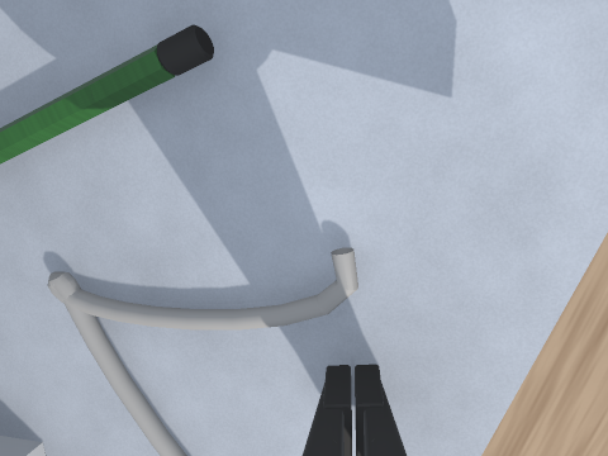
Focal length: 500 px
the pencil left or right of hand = left
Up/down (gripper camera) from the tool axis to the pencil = up
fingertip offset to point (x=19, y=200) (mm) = 114 to the left; 57 up; 29 forward
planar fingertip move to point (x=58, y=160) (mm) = 96 to the left; 71 up
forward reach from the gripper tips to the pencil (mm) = 8
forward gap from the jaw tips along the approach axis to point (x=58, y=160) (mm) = 24
